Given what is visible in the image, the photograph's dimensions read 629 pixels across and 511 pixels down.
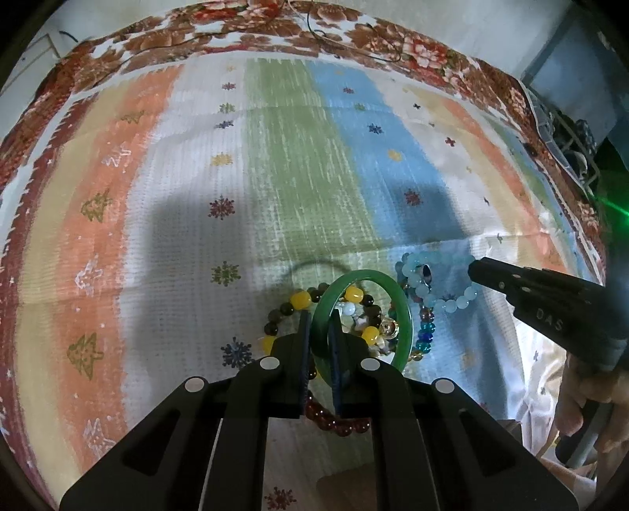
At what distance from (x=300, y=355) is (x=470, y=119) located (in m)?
0.630

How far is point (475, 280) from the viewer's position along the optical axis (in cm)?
17.2

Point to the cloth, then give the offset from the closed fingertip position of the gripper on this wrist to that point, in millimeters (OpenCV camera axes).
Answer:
(197,197), offset (-104, -88, 54)

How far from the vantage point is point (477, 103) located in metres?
0.535

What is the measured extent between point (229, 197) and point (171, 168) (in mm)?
75

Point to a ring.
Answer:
(425,274)

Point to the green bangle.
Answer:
(401, 311)

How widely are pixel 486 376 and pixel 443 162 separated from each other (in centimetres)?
27.5

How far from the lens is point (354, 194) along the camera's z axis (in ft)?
0.734

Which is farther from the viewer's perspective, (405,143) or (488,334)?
(405,143)

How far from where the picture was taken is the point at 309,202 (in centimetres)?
20.8

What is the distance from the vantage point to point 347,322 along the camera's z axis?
174 millimetres

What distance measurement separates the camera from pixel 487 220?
0.265 meters

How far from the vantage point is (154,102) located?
224mm

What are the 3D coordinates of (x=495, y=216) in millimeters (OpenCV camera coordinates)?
(254, -61, 275)

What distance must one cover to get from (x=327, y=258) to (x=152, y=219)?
0.151m

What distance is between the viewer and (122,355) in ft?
0.391

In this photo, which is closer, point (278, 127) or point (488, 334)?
point (488, 334)

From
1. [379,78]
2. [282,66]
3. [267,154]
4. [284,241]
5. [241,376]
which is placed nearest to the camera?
[241,376]

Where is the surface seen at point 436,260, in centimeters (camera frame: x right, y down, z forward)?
(11.5, 0.1, 21.6)

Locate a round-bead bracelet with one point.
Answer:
(440,303)
